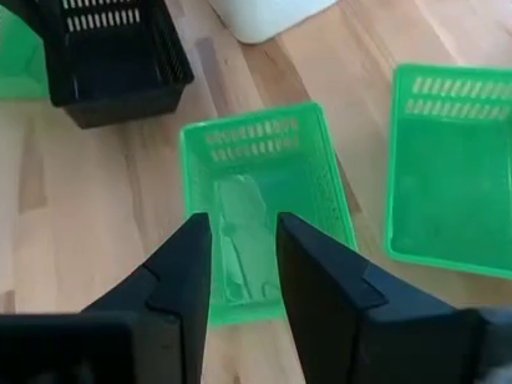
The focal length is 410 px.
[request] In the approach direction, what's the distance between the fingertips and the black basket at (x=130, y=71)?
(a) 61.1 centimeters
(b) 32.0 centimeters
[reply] (b)
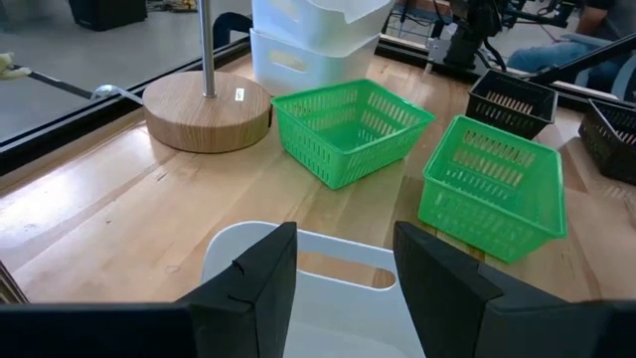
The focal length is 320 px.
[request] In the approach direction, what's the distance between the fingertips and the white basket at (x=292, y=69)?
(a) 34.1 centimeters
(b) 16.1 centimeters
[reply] (a)
